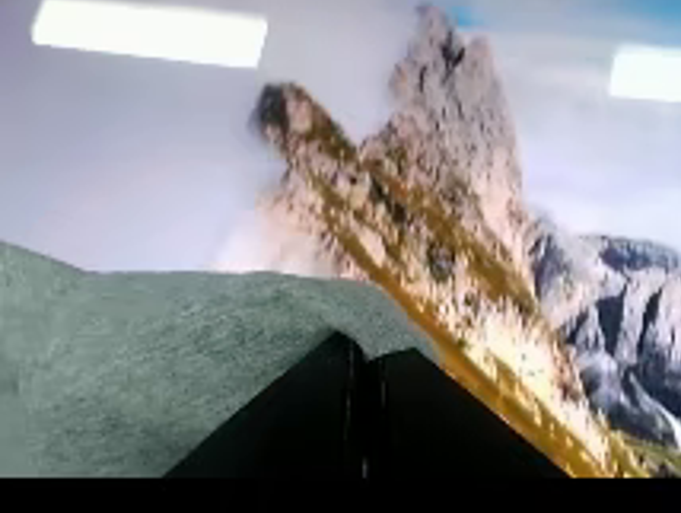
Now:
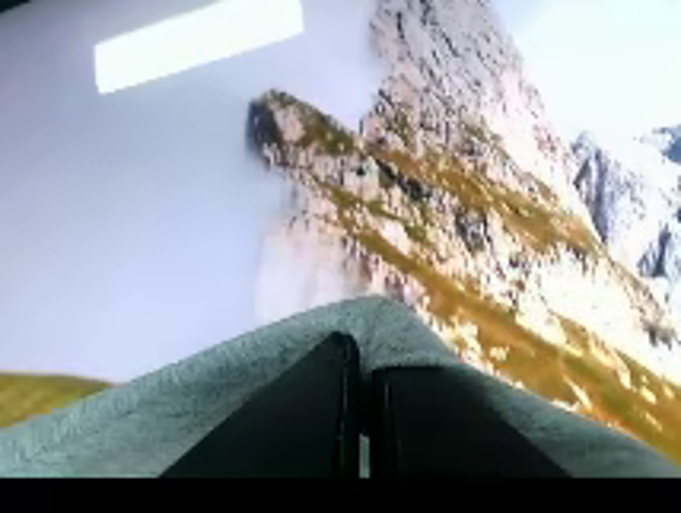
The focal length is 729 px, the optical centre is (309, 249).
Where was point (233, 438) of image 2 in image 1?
on the gripper
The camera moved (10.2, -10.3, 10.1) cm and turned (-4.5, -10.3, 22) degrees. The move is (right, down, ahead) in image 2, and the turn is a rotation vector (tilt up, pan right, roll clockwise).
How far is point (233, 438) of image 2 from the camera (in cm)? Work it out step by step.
In image 1: it moves with the camera, so can't triangulate
Depth by eye: about 11.3 cm
